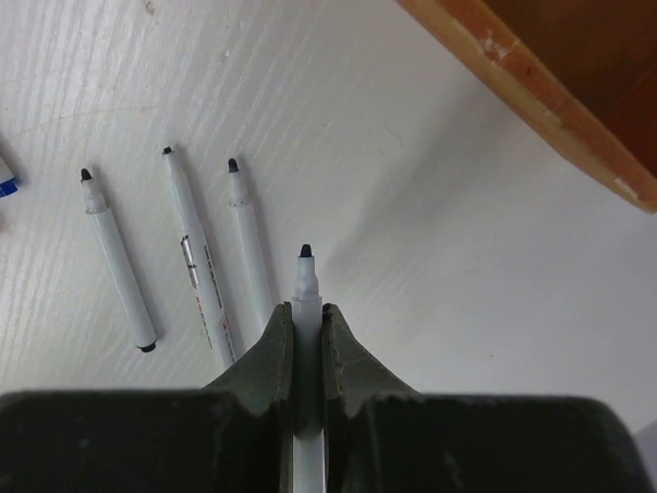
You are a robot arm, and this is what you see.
- what's the forward distance to the pen located at <101, 218> from the fingertips along the gripper's pointing direction
Measure in centimetres. No need to be exact.
- 3 centimetres
- The pen located at <101, 218> is on the left or the right of the end effector?
- left
- how far left-right is the blue cap located at <7, 188> relative to the hand
Measure in centimetres. No need to be exact.
- 11 centimetres to the left
- What forward advance puts the fingertips level with the blue cap located at <7, 188>, in centimetres? No need to be exact.
- 4 centimetres
